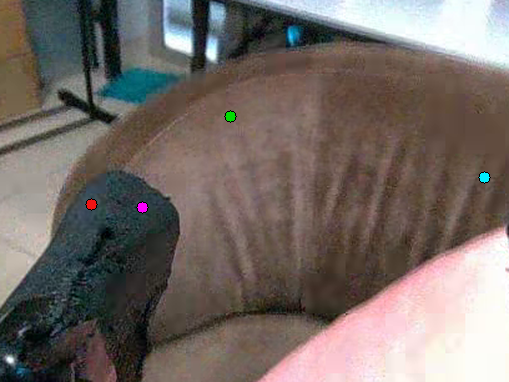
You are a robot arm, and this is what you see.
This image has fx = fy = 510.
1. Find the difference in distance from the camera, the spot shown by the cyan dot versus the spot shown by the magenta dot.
484mm
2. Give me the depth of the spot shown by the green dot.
621mm
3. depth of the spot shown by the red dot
86mm
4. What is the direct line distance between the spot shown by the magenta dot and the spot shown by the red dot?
9mm
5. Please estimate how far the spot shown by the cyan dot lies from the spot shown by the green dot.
313mm
